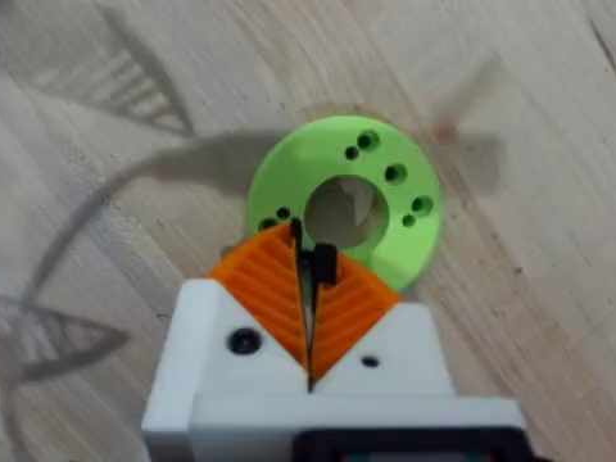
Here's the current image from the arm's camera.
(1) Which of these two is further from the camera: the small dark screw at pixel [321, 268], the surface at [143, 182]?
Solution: The surface at [143, 182].
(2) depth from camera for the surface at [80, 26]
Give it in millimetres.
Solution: 201 millimetres.
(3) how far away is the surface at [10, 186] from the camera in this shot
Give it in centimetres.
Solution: 21.0 centimetres.
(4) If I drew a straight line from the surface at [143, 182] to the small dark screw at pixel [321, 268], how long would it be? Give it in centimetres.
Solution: 9.6 centimetres.
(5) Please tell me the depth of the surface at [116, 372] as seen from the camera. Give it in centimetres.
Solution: 22.9 centimetres.
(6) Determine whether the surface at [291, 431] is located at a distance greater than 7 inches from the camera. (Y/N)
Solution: N.
